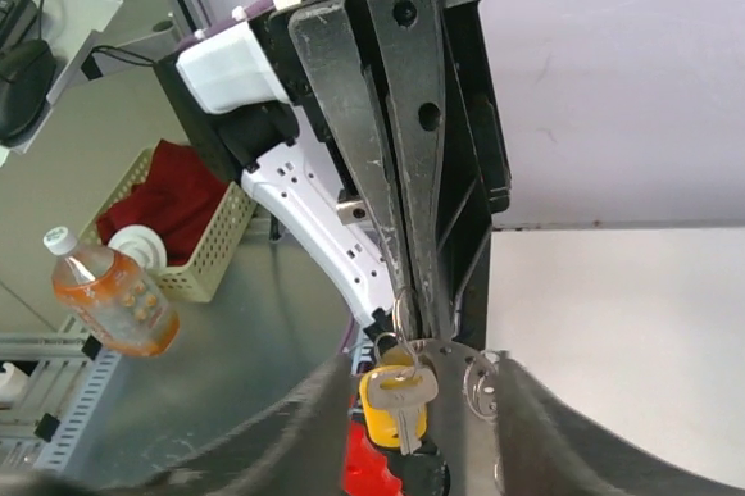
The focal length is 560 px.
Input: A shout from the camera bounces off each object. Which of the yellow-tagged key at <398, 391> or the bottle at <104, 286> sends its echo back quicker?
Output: the yellow-tagged key
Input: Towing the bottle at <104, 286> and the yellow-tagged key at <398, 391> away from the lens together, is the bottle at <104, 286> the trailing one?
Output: no
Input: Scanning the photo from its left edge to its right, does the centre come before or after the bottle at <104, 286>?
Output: after
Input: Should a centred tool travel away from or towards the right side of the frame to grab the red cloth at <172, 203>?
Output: away from
